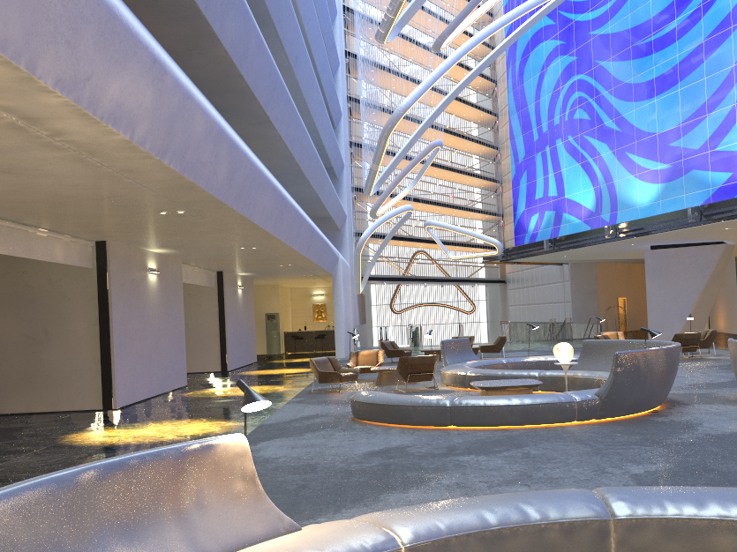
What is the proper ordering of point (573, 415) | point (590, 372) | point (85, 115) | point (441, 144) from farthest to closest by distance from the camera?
point (441, 144)
point (590, 372)
point (573, 415)
point (85, 115)

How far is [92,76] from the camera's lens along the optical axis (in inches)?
256

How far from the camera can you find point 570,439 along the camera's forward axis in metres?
9.54

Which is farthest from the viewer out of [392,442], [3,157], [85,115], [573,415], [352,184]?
[352,184]

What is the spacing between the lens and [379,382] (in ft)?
60.2

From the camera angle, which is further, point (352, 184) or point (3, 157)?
point (352, 184)

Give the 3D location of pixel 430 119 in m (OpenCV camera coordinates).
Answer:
(2.25, -5.66, 28.54)

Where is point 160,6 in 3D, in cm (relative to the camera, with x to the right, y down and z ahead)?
(-331, -428, 1274)

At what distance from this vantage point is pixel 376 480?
7.74 meters

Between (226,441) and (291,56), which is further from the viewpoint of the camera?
(291,56)

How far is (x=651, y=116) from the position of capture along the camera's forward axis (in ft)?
98.3

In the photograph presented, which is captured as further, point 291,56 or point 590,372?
point 291,56

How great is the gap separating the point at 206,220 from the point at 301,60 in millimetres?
10029

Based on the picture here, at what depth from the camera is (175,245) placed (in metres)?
17.8

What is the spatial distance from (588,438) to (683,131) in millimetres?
21786

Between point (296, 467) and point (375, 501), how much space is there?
1.97m

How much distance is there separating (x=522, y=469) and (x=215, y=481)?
4.36 meters

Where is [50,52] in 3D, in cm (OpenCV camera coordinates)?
(-228, -161, 577)

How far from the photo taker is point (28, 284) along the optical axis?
16087 mm

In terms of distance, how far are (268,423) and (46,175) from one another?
5.26 m

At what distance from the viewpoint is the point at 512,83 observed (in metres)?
41.4

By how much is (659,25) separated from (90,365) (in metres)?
24.1

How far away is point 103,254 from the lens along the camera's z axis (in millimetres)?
16016
